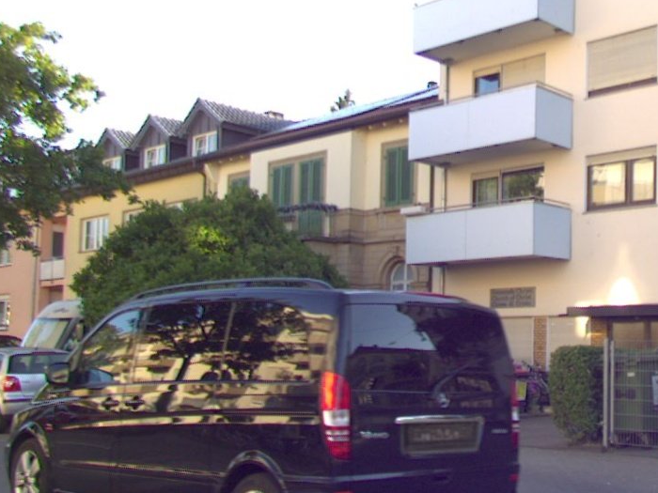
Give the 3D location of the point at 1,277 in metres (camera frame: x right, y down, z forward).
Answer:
(-15.21, 1.50, 47.94)

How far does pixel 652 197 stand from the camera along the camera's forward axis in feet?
68.1

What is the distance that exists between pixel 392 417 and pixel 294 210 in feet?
75.1

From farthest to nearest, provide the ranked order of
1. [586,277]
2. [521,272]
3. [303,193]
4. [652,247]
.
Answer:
[303,193]
[521,272]
[586,277]
[652,247]

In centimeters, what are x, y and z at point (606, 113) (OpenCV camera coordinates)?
(657, -309, 2163)

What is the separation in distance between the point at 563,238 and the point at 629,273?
76.2 inches

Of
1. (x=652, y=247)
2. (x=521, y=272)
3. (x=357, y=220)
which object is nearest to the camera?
(x=652, y=247)

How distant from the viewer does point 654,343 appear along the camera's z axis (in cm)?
1201

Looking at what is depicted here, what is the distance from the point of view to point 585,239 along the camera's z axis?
21768mm

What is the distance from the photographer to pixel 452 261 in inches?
906

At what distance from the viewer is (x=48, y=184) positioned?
23.3 metres

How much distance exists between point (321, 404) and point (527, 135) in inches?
676

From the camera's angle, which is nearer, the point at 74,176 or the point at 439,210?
the point at 74,176

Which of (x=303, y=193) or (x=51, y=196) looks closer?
(x=51, y=196)

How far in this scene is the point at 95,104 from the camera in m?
24.9

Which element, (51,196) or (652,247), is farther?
(51,196)

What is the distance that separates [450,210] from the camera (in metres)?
25.4

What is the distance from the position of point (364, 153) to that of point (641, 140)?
31.3ft

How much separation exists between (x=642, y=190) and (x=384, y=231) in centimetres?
845

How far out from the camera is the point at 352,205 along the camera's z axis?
1095 inches

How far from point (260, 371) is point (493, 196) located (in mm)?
19514

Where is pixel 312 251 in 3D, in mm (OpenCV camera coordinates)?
(-399, 137, 27465)

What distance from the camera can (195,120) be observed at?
3705 cm
